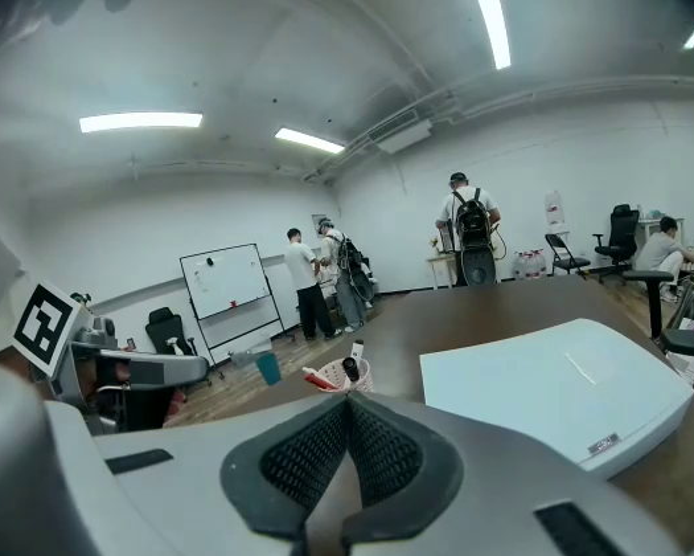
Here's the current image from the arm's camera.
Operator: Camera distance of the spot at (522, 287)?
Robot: 62.9 centimetres
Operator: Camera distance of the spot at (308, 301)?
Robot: 290.0 centimetres
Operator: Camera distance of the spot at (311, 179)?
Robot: 436.8 centimetres
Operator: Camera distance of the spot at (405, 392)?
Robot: 32.2 centimetres
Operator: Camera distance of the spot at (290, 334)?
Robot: 349.9 centimetres
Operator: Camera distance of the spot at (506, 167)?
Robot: 247.5 centimetres
